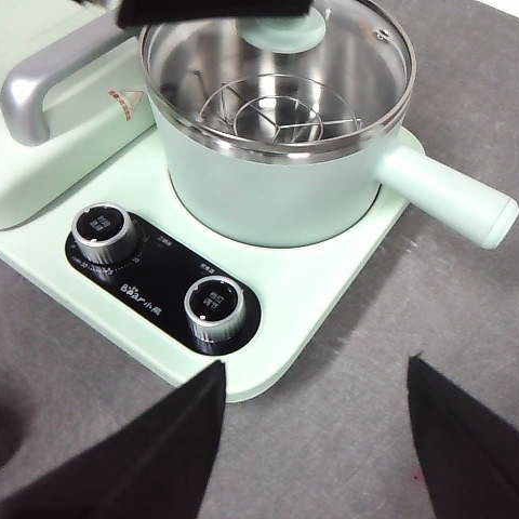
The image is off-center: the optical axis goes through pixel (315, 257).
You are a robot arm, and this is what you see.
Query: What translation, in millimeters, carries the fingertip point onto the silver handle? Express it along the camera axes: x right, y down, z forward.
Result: (-166, -128, 157)
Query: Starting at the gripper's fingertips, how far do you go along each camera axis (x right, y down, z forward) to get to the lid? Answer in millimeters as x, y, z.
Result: (-1, -153, 223)
